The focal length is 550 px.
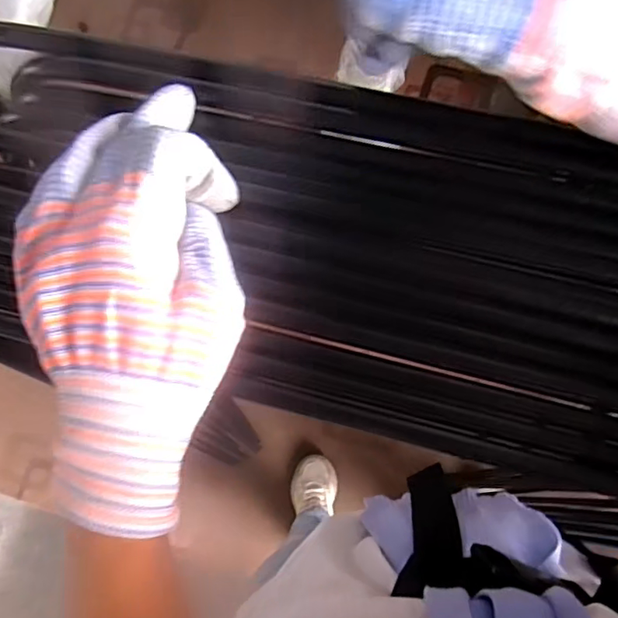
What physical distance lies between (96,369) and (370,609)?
0.671 ft

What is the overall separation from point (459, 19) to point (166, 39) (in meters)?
1.455

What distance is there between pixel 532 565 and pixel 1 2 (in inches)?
20.36

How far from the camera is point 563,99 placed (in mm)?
186

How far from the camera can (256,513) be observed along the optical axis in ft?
4.100

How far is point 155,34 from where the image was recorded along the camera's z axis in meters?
1.445

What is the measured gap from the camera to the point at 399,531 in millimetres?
369

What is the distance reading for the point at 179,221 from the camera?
201mm

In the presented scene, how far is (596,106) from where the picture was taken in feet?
0.616

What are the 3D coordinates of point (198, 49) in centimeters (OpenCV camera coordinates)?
(-28.5, -62.0, 146.4)

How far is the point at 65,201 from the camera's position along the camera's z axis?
20.4 cm

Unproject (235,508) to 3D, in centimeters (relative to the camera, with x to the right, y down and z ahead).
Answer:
(-18.4, 49.4, 125.2)

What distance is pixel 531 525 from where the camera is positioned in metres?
0.380

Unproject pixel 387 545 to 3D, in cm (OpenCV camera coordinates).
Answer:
(5.2, 16.4, 35.5)

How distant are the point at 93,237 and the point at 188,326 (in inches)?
1.68

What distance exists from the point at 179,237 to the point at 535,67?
0.122m

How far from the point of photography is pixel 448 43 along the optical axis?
17.8 centimetres

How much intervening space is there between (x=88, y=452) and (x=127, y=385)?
30 mm
